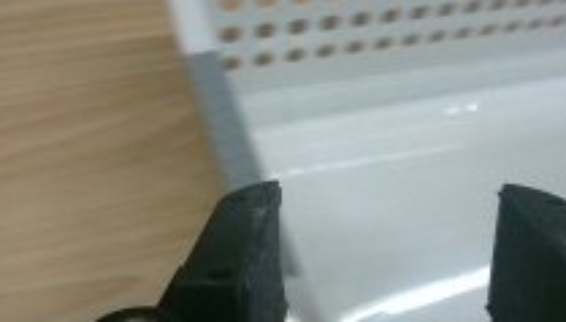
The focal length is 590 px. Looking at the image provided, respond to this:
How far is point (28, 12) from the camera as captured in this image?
309 millimetres

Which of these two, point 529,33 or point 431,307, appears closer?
point 431,307

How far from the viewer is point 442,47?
30.0cm

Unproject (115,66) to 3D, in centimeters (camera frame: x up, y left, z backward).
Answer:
(4.4, 7.8, -29.1)

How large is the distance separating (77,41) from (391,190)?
168 mm

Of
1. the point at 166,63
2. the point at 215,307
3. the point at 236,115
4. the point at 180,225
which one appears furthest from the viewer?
the point at 166,63

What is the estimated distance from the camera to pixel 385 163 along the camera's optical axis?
267 mm

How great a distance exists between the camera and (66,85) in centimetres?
28.0

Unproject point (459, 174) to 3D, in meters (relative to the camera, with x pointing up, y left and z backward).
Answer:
(-0.006, -0.082, -0.267)

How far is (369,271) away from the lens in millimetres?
232

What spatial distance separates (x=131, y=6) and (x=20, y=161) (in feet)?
0.35

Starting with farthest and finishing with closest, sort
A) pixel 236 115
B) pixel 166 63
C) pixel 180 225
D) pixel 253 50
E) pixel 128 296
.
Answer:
pixel 166 63 → pixel 253 50 → pixel 180 225 → pixel 128 296 → pixel 236 115

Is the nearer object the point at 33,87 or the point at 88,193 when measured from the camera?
the point at 88,193

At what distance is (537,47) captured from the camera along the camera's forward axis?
0.32 metres

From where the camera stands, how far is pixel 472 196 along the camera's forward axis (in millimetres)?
260

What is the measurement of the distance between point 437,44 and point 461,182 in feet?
0.25

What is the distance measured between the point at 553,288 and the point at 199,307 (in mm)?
47

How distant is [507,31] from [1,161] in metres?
0.25

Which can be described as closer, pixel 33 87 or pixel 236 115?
pixel 236 115

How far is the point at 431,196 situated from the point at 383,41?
0.08 metres

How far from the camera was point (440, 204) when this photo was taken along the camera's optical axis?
25.5 cm

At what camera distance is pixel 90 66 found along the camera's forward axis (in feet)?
0.95

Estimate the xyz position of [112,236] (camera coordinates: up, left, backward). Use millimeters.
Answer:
(-30, 66, -233)
